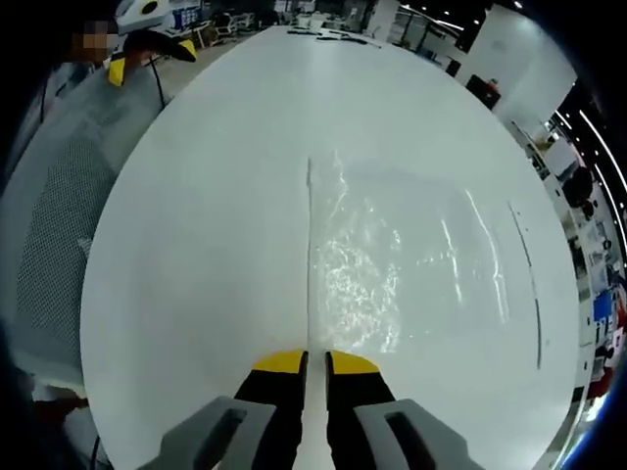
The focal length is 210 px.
For the surface at [463, 189] versus the surface at [153, 264], closer to the camera is the surface at [153, 264].
For the surface at [217, 144] versus the surface at [219, 226], closer to the camera is the surface at [219, 226].
For the surface at [335, 278] versus the surface at [263, 351], closer to the camera is the surface at [263, 351].
The distance from the surface at [217, 144] to the surface at [463, 189] is 11.9 in.
The real-world distance between the surface at [153, 264] and the surface at [151, 251] is approximately 0.5 in.
The actual distance between the surface at [335, 278] and the surface at [263, 351] is close to 2.8 in.
In this image, the depth of the surface at [151, 251] is roughly 5.1 in.
